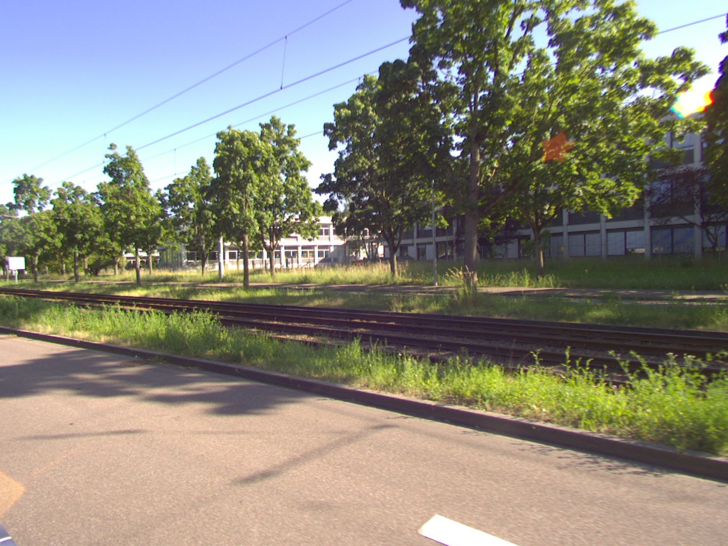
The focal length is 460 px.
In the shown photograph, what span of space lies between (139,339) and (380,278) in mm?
25733

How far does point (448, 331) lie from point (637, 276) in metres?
21.1

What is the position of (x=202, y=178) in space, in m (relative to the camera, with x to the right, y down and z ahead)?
(-16.50, -9.39, 46.02)

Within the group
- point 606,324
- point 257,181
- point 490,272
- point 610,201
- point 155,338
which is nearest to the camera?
point 155,338

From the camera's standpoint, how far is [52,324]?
10890 millimetres

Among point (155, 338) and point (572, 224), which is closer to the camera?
point (155, 338)

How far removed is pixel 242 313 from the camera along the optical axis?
1572 cm

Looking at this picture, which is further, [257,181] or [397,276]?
[397,276]

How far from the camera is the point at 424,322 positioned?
42.9ft

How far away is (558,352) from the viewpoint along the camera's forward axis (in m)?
8.02

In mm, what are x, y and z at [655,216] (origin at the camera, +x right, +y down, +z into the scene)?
(21599, -4114, 36112)

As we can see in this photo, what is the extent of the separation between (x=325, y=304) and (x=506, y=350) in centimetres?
997

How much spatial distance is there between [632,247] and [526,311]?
34.6 m

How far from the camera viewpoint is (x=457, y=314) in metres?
13.8

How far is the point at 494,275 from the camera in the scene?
35079 millimetres

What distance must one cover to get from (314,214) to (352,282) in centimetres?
1020

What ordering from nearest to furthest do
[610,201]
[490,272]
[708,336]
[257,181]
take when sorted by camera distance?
[708,336] → [257,181] → [610,201] → [490,272]

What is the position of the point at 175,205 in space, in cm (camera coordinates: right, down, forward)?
(-1850, -647, 4395)

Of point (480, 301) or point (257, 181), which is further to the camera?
point (257, 181)

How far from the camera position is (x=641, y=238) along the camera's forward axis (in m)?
41.6

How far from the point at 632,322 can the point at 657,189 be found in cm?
2964

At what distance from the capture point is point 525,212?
26556 millimetres

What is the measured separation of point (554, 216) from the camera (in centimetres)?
3019
